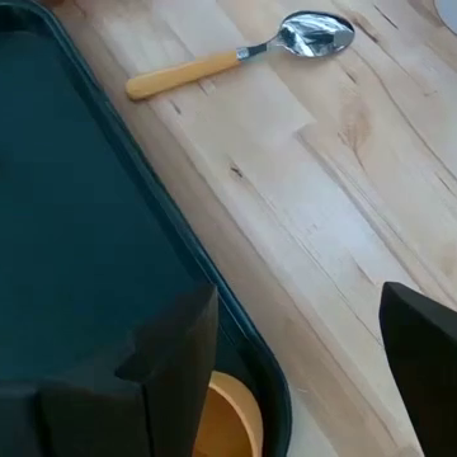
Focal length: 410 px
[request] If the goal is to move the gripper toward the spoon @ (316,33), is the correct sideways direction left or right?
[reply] right
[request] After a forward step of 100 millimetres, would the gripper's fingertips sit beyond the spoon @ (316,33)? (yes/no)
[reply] no
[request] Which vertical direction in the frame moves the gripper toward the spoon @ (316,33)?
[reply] up
